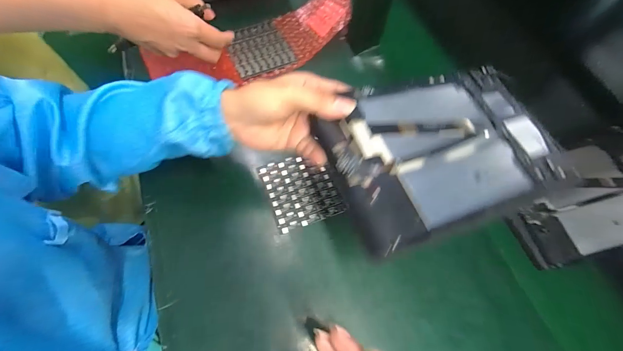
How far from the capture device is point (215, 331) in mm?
293

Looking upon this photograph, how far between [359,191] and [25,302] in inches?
11.08

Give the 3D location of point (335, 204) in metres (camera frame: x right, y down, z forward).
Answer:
(0.031, 0.036, 0.361)

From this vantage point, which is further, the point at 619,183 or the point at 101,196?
the point at 101,196

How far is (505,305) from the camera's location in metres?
0.322

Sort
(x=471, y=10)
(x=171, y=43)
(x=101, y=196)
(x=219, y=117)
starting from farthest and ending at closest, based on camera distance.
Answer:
(x=471, y=10)
(x=101, y=196)
(x=171, y=43)
(x=219, y=117)

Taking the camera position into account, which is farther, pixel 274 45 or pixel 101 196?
pixel 101 196

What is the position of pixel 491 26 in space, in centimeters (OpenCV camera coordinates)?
(48.3, -39.8, 77.3)

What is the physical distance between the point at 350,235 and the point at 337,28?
31.5 centimetres

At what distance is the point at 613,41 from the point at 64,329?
1060 mm

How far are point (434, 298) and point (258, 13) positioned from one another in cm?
49.6

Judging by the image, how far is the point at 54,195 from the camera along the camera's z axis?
0.285 meters

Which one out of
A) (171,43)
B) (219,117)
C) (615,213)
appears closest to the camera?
(219,117)

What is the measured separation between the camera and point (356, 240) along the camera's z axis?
341 mm

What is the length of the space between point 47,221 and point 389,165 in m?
0.308

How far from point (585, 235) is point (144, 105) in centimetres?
52.6

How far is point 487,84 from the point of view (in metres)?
0.326

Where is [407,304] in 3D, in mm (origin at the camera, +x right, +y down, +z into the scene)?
(105, 141, 316)

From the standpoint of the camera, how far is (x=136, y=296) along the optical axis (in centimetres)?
38.5

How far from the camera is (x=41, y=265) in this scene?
251mm

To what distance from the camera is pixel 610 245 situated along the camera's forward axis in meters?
0.357

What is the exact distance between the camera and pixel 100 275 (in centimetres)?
32.1

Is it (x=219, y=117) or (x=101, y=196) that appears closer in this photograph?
(x=219, y=117)
